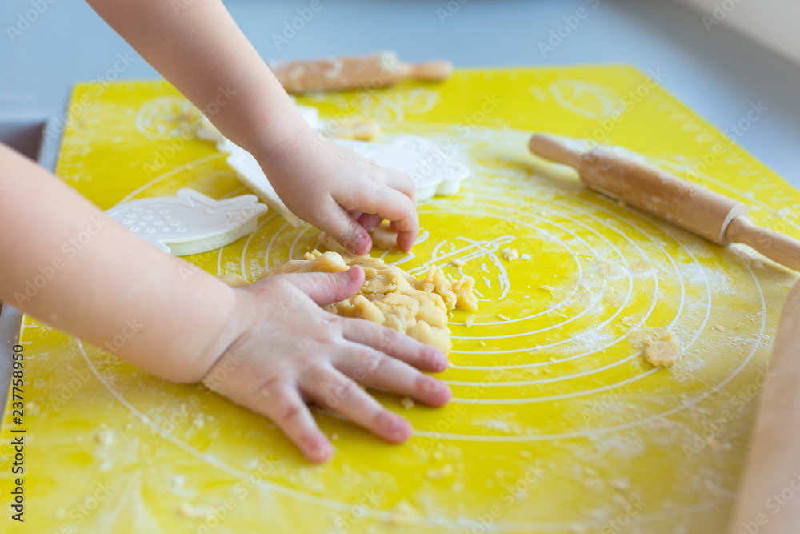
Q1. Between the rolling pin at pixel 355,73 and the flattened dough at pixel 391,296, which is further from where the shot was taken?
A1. the rolling pin

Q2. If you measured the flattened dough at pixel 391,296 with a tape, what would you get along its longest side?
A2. 12.0 cm

